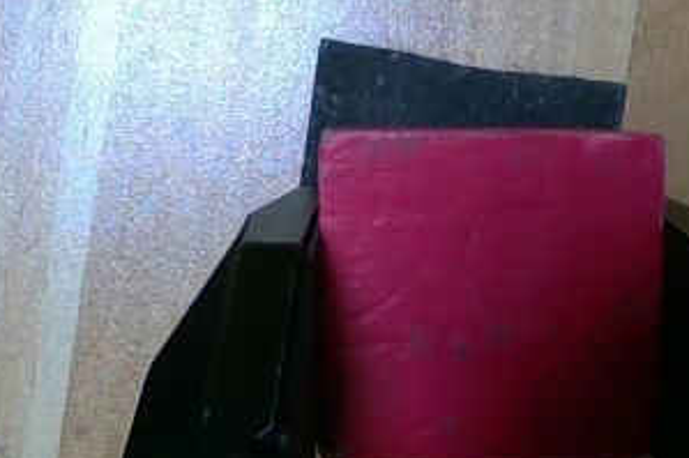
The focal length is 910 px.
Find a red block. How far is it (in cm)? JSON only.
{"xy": [489, 256], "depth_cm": 10.7}
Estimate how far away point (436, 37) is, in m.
0.141
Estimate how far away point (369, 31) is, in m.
0.141
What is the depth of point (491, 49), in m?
0.141
